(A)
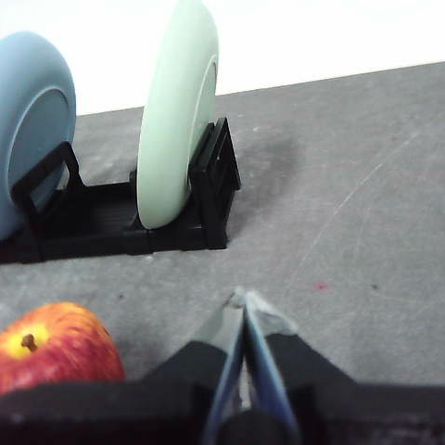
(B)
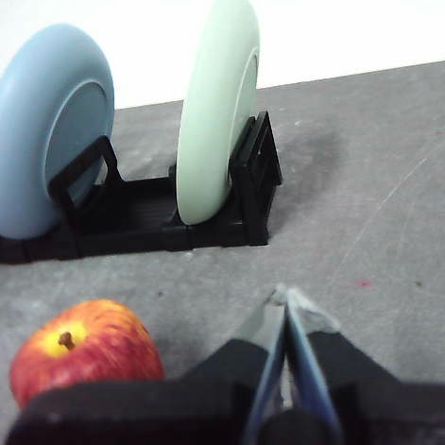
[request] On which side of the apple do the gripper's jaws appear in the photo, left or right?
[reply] right
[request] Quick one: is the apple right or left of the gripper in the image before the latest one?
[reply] left
